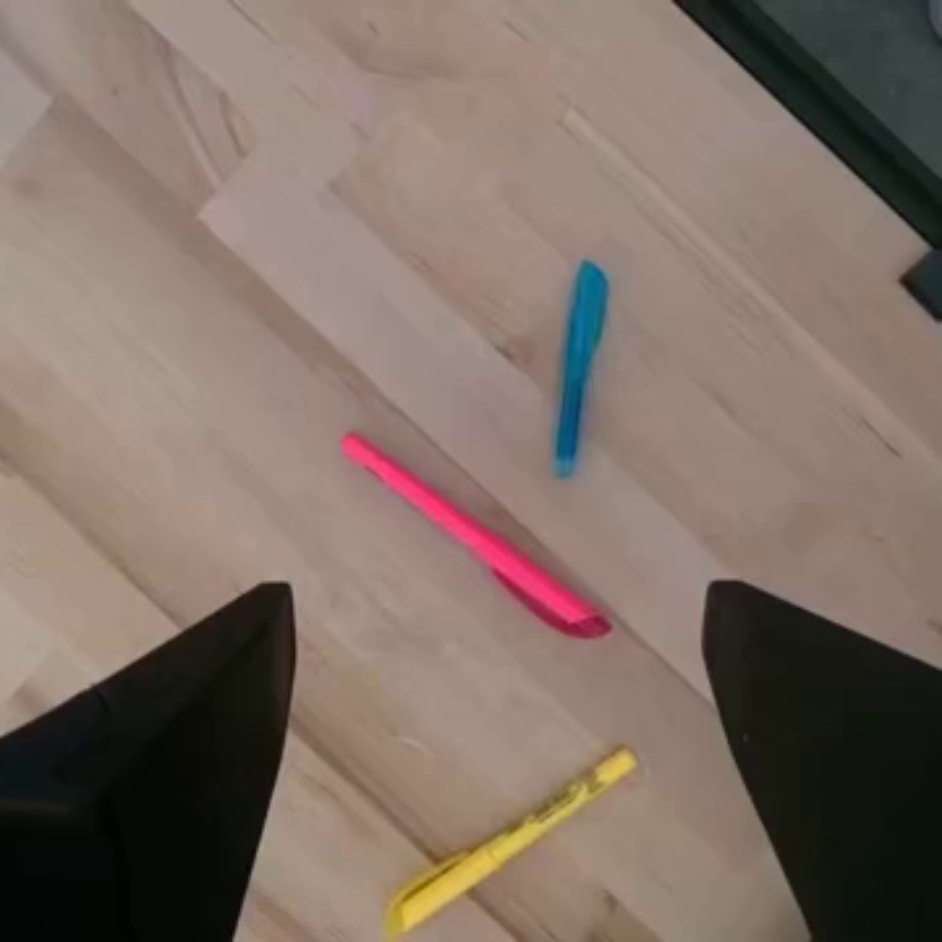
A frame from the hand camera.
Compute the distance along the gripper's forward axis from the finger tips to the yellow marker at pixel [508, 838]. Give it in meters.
0.199 m.
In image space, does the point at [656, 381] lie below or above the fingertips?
Above.
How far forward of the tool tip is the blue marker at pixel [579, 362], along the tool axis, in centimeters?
25.4 cm.
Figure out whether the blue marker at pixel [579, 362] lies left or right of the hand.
Right.
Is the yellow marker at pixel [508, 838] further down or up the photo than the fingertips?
Down.
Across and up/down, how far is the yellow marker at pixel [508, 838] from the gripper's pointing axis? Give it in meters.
Right: 0.023 m; down: 0.221 m.
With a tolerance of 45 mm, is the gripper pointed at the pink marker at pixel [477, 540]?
No.
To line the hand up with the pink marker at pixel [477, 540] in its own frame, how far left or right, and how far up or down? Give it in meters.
Right: 0.009 m; down: 0.093 m.
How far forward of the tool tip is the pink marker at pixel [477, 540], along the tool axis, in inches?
9.2 in.
